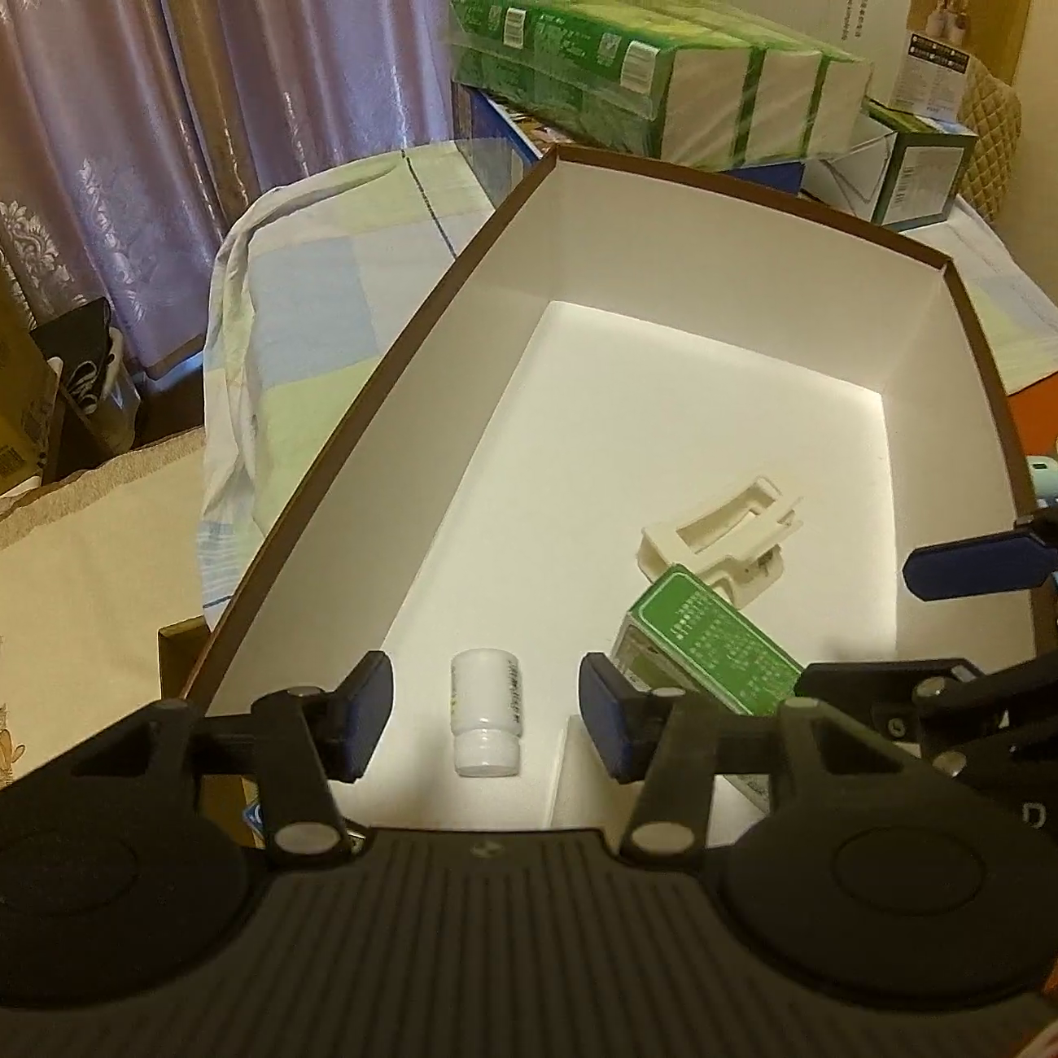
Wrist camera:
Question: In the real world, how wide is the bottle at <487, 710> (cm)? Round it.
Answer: 3 centimeters.

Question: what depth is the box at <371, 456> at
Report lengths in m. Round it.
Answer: 0.20 meters.

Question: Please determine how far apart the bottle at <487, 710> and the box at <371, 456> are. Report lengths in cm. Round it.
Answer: 10 centimeters.

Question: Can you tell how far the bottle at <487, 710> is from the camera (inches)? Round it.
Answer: 9 inches.

